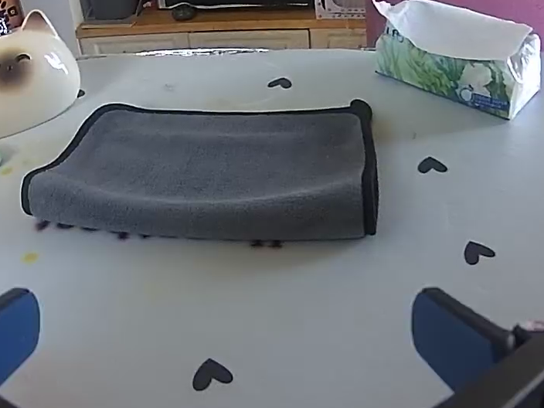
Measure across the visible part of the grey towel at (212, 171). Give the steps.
Physical size ~ 29.0 cm
Edges: (27, 175), (376, 169)
Size in pixels = sqrt((376 - 27)**2 + (175 - 169)**2) = 349 px
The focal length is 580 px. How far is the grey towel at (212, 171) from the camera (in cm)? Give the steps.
Distance = focal length * physical size / size in pixels = 580 * 29.0 / 349 = 48.2 cm
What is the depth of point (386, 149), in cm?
51.5
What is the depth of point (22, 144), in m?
0.600
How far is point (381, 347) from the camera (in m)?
0.335
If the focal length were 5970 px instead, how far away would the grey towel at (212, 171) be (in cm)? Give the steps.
Distance = focal length * physical size / size in pixels = 5970 * 29.0 / 349 = 496.1 cm
